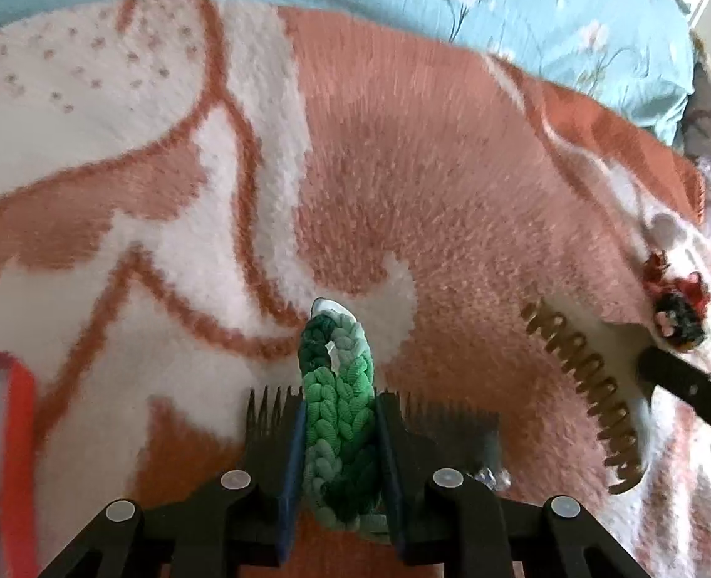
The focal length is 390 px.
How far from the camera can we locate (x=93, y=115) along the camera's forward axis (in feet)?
0.571

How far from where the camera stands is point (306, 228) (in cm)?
19.9

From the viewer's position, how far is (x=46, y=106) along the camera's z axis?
163mm

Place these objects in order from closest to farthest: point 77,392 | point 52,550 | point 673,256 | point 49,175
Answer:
point 52,550
point 77,392
point 49,175
point 673,256

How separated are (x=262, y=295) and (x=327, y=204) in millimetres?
65

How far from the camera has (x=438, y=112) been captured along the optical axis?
0.264 metres

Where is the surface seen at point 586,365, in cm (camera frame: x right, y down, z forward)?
(10.9, 3.5, 15.7)

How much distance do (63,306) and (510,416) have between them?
21.1cm

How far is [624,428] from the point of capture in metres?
0.142

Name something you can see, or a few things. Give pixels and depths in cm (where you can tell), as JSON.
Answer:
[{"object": "black comb clip", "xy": [423, 422], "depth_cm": 16.1}, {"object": "red-rimmed box", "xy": [19, 419], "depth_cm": 9.4}, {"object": "green braided hair tie", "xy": [339, 400]}]

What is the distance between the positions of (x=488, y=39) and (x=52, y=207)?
0.390 meters

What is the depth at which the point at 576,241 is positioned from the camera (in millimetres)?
240

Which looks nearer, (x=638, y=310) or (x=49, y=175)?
(x=49, y=175)

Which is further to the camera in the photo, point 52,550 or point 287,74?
point 287,74

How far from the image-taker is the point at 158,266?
0.526 feet

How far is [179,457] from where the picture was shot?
12.6 centimetres

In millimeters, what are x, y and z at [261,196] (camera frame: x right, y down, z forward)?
(-50, -50, 201)

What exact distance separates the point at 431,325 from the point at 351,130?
0.135 meters
